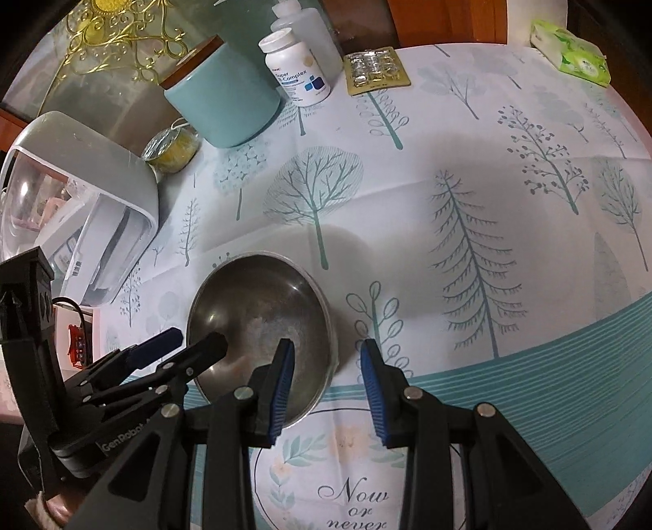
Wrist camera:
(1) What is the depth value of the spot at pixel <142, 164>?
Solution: Its depth is about 27.8 centimeters.
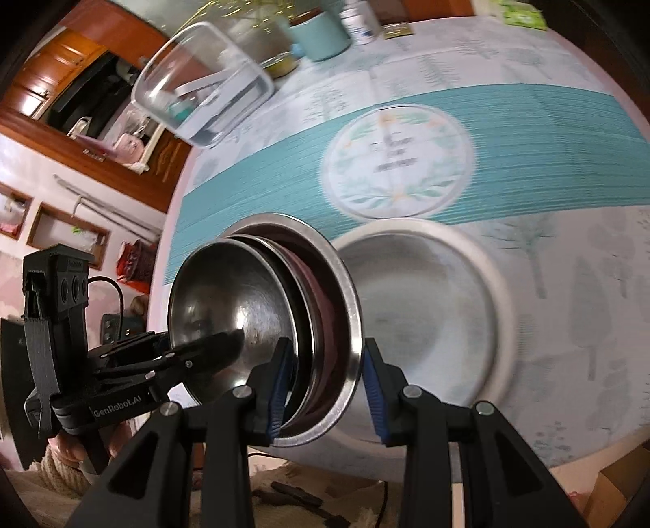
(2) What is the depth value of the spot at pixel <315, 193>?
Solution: Its depth is about 31.3 centimeters.
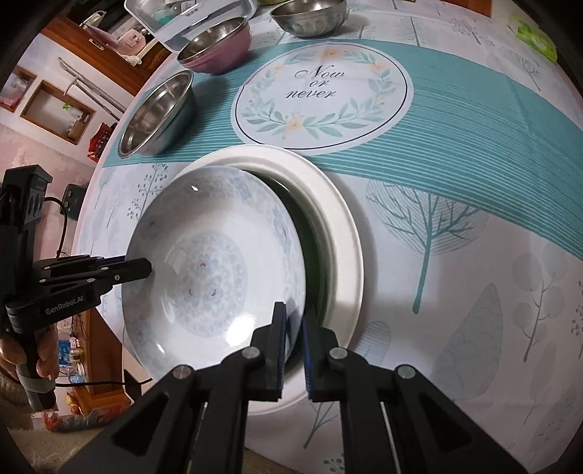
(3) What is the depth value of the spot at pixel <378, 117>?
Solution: Its depth is about 15.9 centimeters.
